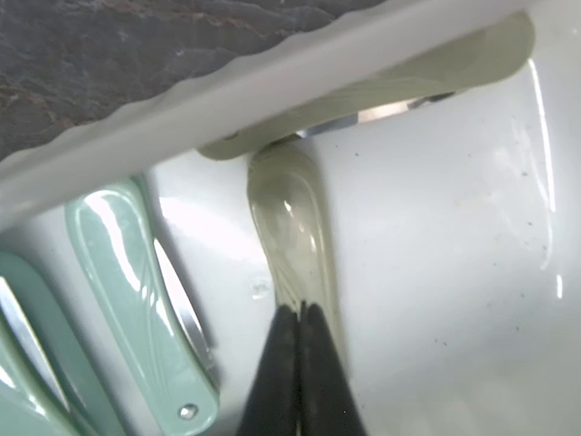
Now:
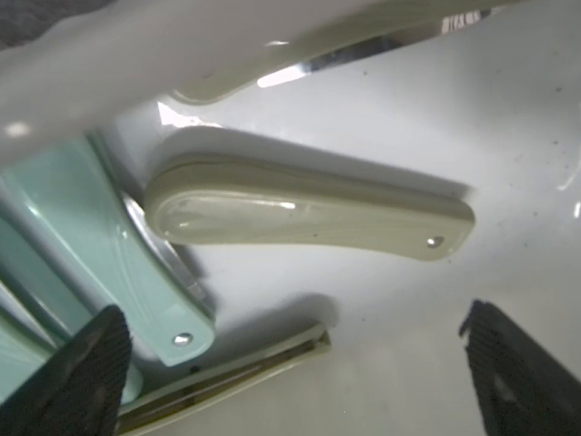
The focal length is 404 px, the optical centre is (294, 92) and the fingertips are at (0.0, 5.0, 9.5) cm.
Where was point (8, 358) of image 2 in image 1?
[25, 413]
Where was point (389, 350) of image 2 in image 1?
out of view
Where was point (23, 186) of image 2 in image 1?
[71, 239]
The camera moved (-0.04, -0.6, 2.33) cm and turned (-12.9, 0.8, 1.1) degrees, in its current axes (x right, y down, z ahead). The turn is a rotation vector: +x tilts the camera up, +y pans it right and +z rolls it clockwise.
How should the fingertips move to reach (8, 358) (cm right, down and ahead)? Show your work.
In image 1: (25, 413)
Lens distortion: small
Corrected for the turn = (25, 413) rotated by (12.9, -0.8, -1.1) degrees = (58, 291)
Parallax in y = 291 - 358 = -67 px
Pixels from centre = 291 - 92 = 199 px
Depth = (focal length × move down - pixels from centre × move ahead) / parallax = (404 × (-0.6) - 199 × 2.33) / (-67) = (-242.4 - 463.67) / (-67) = -706.07 / (-67) = 10.5 cm
Right of the camera ≈ -7.5 cm
Down from the camera ≈ 6.5 cm
From the fingertips = (right, down, depth) - fingertips = (-7.5, 6.5, 10.5) - (0.0, 5.0, 9.5) = (-7.5, 1.5, 1.0) cm
Between the fingers? no
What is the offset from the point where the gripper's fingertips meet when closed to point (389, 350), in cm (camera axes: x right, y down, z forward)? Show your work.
In image 1: out of view, so can't triangulate
Depth by eye ≈ 14.8 cm
Right of the camera ≈ 3.5 cm
Down from the camera ≈ 8.9 cm
From the fingertips = (right, down, depth) - fingertips = (3.5, 8.9, 14.8) - (0.0, 5.0, 9.5) = (3.5, 3.9, 5.3) cm
Between the fingers? no
